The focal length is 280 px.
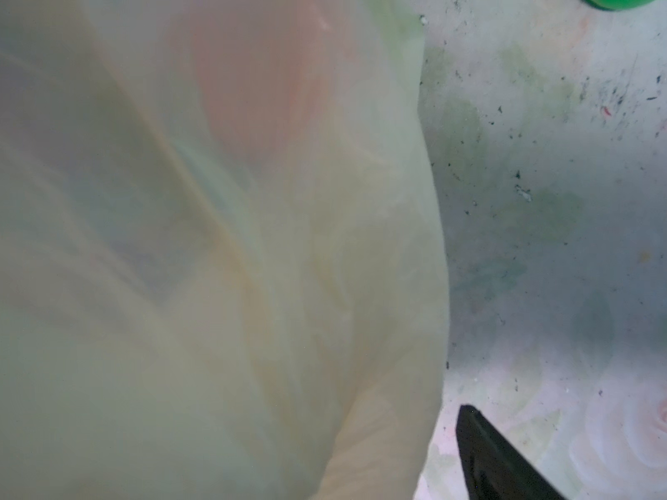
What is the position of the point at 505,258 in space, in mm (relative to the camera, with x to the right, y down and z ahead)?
(95, 5, 148)

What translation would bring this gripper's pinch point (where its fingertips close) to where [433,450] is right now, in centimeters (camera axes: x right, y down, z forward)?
(5.1, 5.0, 5.7)

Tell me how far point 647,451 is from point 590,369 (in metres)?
0.064

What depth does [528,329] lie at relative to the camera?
5.88 inches

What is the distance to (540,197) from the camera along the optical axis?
148 millimetres

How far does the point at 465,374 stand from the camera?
14.9 centimetres

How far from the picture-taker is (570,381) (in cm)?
15.0

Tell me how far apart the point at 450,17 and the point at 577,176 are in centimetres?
10.5

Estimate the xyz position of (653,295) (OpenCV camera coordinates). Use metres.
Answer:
(0.186, 0.024, 0.151)

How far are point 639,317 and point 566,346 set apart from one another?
0.048 meters

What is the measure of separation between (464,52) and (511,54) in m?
0.025

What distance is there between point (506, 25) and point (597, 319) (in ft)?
0.519

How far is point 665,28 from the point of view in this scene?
14.8 cm

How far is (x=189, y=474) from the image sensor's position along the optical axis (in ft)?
0.489

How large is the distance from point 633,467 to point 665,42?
0.229 metres

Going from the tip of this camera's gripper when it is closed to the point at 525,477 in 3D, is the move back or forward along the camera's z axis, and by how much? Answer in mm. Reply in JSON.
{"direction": "back", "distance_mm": 34}

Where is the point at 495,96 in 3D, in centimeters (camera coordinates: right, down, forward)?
(8.6, -7.6, 14.7)

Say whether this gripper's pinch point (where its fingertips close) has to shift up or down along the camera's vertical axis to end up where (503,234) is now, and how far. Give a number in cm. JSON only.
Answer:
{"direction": "up", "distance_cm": 6.2}

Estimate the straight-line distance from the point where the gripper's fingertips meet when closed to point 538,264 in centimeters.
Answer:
13.1

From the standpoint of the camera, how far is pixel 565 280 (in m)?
0.149

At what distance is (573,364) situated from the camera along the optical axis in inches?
5.91

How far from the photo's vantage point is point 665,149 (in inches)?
5.88
